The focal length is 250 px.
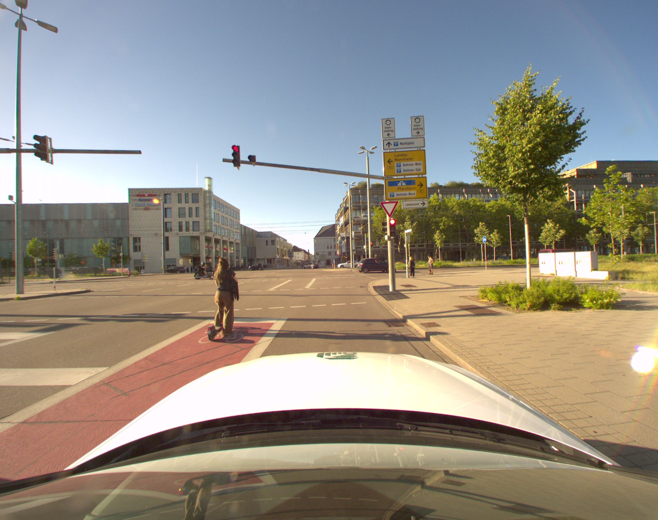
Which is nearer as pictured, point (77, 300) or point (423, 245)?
point (77, 300)

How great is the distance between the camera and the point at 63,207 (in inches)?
2334

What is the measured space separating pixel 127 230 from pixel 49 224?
684 inches

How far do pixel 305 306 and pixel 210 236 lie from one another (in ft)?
217

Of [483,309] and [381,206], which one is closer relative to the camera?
[483,309]

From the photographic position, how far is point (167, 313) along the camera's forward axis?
724 cm

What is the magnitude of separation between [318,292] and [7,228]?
295 feet

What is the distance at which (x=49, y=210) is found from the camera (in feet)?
193

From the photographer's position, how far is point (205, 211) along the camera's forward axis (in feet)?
204

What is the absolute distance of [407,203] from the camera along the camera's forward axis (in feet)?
36.4

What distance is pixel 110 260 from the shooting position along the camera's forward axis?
5638cm

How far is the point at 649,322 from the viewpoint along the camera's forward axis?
4.58 m

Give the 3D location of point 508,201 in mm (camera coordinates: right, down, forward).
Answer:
(5399, -1721, 7603)

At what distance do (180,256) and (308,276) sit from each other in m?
53.5

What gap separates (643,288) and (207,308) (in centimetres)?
1394

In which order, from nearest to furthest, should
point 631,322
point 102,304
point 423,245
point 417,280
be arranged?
1. point 631,322
2. point 102,304
3. point 417,280
4. point 423,245

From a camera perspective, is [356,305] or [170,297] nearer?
[356,305]

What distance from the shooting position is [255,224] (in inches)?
1316

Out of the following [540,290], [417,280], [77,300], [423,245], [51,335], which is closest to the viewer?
[51,335]

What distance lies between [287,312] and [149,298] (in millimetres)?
7263

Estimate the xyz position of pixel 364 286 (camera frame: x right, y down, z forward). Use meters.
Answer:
(1.72, 1.52, 13.87)

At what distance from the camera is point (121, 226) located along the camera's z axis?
198 feet

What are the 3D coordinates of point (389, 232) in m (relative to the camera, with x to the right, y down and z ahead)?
(13.66, -6.27, 60.63)
